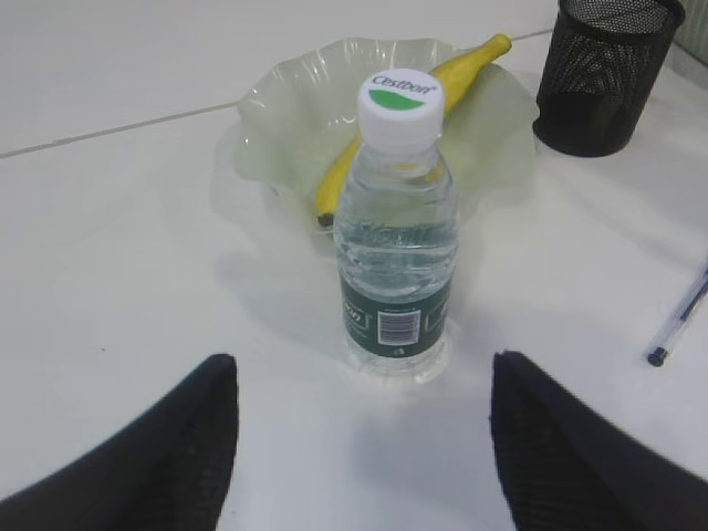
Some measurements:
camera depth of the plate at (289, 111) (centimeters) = 42.8
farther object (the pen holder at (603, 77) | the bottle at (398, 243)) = pen holder
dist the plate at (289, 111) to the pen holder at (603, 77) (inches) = 9.1
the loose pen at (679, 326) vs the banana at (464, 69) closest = loose pen
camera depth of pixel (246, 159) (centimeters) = 36.6
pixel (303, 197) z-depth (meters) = 0.394
